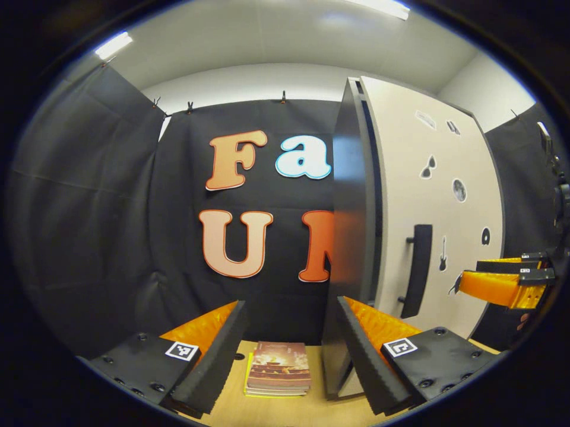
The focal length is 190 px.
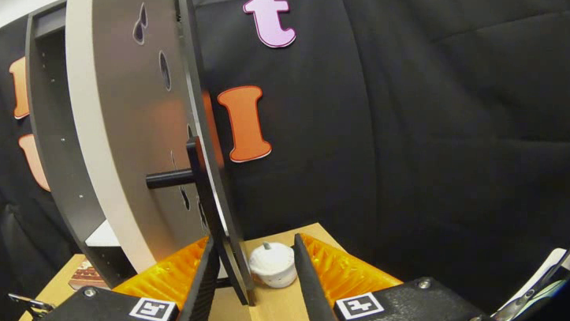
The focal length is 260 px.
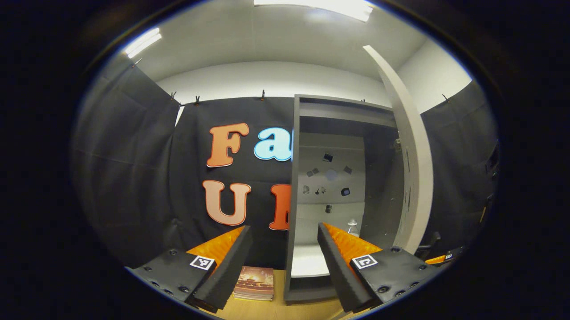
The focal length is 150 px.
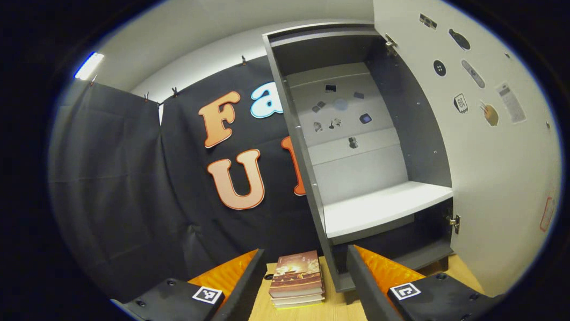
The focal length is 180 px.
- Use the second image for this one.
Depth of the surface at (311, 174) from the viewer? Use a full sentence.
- Seen from the camera, the surface at (311, 174) lies at a depth of 801 mm.
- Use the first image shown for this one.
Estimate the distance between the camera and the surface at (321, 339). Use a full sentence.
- The distance from the camera to the surface at (321, 339) is 616 mm.
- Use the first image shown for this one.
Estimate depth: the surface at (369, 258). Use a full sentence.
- The camera is separated from the surface at (369, 258) by 257 mm.
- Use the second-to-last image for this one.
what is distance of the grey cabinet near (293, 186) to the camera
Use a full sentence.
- The camera sees the grey cabinet near (293, 186) at a depth of 323 mm.
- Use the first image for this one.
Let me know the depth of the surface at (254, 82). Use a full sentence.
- Looking through the camera, the surface at (254, 82) is about 1207 mm away.
